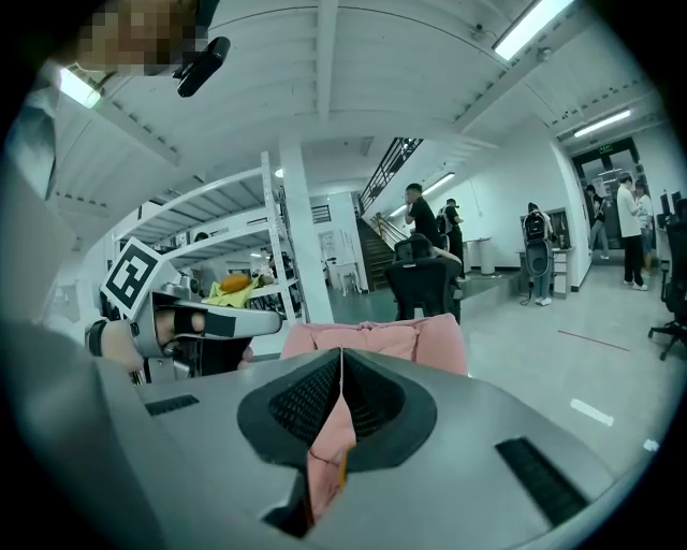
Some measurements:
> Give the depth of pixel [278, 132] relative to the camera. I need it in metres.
1.488 metres.
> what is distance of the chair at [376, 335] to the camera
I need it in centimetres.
51.8 centimetres.
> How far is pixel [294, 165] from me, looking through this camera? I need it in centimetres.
149.2 centimetres.
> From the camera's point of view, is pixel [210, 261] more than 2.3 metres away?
No.
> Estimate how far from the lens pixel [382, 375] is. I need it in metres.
0.070 metres.
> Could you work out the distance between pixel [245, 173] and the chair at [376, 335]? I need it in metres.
1.354 metres.
